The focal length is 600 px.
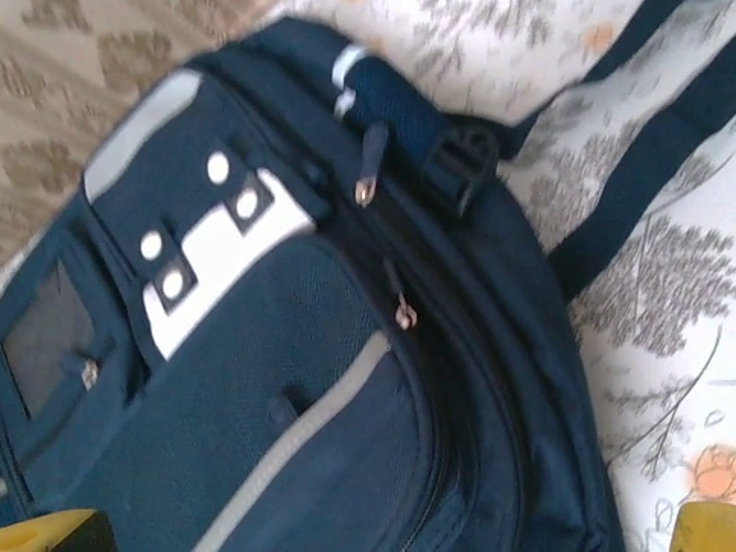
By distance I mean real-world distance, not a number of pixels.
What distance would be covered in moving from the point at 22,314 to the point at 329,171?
0.262 metres

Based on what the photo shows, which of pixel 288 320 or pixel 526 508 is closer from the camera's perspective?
pixel 526 508

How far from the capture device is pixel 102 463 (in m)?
0.299

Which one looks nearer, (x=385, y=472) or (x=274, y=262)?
(x=385, y=472)

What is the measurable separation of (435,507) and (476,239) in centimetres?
11.5

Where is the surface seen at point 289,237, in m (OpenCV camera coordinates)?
(-0.036, -0.017, 0.275)

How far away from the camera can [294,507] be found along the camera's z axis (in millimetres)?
203

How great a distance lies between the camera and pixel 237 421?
252mm

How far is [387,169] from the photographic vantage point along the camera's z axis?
11.14 inches

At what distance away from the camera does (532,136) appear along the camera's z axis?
293 millimetres

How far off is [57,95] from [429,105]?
14.06 inches

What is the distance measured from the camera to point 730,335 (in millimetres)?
218

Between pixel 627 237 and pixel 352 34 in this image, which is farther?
pixel 352 34

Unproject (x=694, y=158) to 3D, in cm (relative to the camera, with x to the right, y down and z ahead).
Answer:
(13.7, -4.9, 24.6)

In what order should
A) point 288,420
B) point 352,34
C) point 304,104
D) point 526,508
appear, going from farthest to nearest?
point 352,34 > point 304,104 > point 288,420 > point 526,508

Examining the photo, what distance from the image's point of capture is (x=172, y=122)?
1.238 ft

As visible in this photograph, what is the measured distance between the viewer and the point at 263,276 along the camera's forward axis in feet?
0.895

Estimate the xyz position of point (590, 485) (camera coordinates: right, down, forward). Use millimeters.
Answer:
(72, 68, 186)

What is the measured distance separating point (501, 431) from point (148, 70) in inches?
17.46

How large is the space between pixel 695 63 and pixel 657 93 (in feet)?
0.062

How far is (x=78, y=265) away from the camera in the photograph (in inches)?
15.16

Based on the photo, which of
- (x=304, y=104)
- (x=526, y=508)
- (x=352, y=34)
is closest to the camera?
(x=526, y=508)

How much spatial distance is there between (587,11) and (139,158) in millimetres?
273
